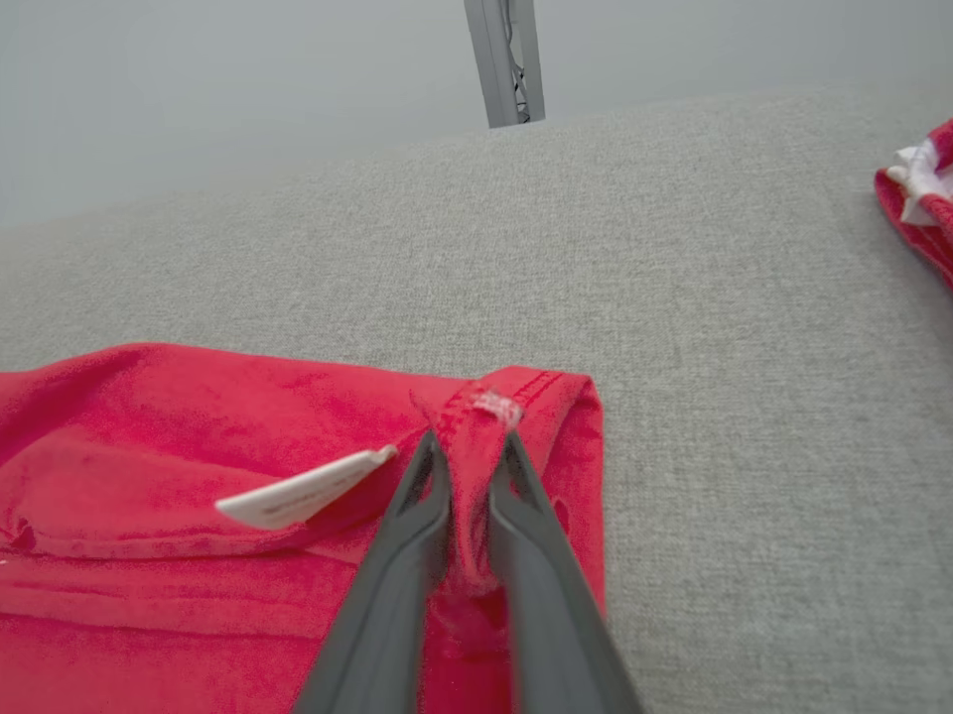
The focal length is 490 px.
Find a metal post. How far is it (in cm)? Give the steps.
Location: (503, 59)
Endpoints: (477, 64), (539, 57)
Span in pixels = sqrt((539 - 477)**2 + (64 - 57)**2) = 62 px
Physical span ~ 6.9 cm
Depth = focal length * physical span / span in pixels = 490 * 6.9 / 62 = 54.5 cm
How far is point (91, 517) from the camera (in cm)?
13.8
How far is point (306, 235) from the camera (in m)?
0.259
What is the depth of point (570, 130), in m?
0.280
